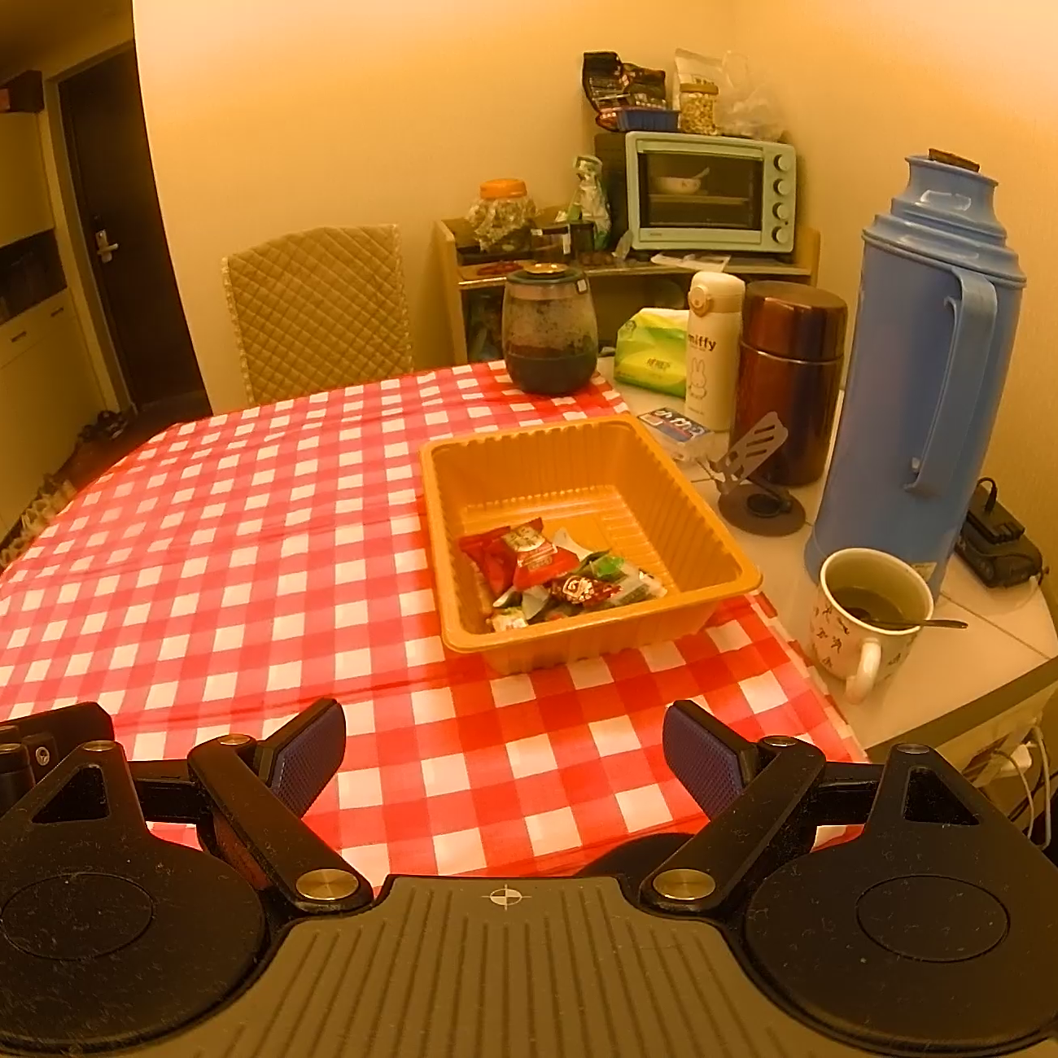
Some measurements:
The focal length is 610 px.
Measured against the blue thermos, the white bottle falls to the left in the image.
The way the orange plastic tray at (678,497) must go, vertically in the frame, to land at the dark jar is up.
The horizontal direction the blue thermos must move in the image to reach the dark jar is left.
